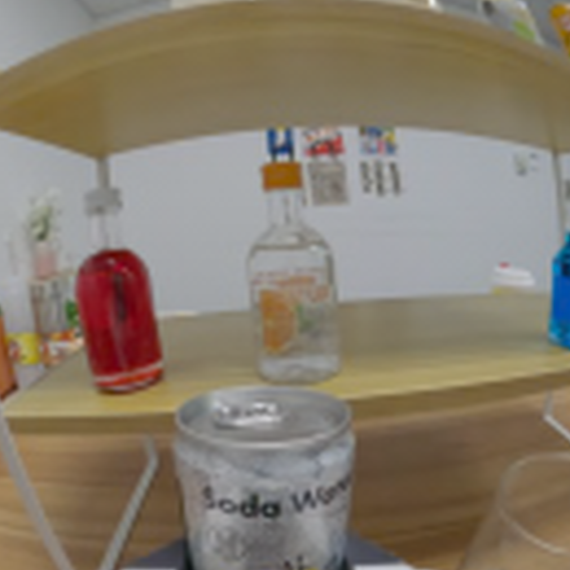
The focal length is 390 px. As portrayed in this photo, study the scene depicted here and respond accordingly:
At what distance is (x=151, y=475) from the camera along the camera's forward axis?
33.4 centimetres

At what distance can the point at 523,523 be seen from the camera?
0.405ft

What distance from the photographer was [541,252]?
203.8cm

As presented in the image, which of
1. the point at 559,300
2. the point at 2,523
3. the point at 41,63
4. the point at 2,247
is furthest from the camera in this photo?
the point at 2,247

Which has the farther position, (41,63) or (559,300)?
(559,300)

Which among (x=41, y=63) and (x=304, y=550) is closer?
(x=304, y=550)

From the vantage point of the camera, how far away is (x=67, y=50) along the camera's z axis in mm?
117

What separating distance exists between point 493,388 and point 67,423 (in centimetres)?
19.2

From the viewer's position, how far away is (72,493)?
0.300 meters

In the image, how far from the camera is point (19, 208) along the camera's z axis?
3.894 ft

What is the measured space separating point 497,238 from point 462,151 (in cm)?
54.6

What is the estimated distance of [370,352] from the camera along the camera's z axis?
0.200 m

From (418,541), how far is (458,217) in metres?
2.053

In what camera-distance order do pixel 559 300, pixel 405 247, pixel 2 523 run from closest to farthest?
1. pixel 559 300
2. pixel 2 523
3. pixel 405 247

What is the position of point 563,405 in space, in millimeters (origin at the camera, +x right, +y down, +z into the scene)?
(383, 141, 396)

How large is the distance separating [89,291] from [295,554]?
0.139 meters

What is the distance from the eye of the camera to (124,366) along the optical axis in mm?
166

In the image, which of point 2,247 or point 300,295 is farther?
point 2,247

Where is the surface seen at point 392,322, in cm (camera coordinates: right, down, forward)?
(7.6, 2.4, 26.2)

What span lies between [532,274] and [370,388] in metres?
2.443

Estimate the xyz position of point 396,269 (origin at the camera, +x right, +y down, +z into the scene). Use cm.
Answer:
(60.4, -9.6, 201.9)

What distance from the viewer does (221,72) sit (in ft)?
0.591

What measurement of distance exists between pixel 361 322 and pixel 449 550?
186 millimetres
